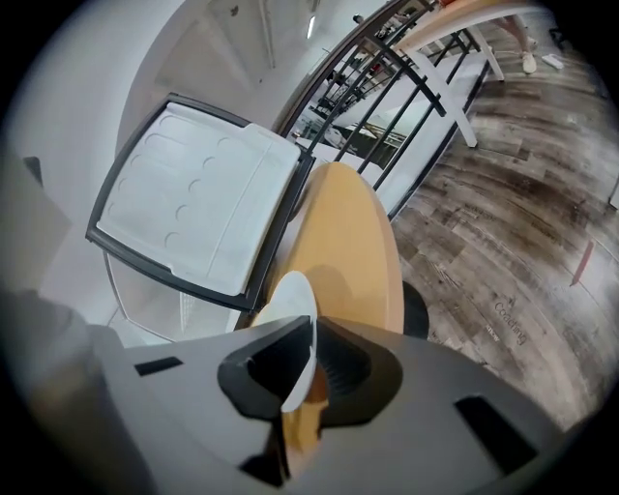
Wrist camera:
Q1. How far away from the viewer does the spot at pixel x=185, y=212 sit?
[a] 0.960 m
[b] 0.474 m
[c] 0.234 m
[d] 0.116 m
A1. [c] 0.234 m

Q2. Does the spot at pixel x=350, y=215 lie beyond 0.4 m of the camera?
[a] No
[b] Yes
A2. [a] No

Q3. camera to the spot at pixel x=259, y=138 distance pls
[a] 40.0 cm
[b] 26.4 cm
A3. [b] 26.4 cm

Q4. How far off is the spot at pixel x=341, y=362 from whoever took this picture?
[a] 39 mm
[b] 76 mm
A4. [b] 76 mm

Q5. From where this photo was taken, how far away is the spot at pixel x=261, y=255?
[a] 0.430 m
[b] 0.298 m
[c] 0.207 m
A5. [b] 0.298 m

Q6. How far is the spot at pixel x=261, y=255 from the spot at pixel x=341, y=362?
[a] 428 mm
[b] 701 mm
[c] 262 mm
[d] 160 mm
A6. [c] 262 mm

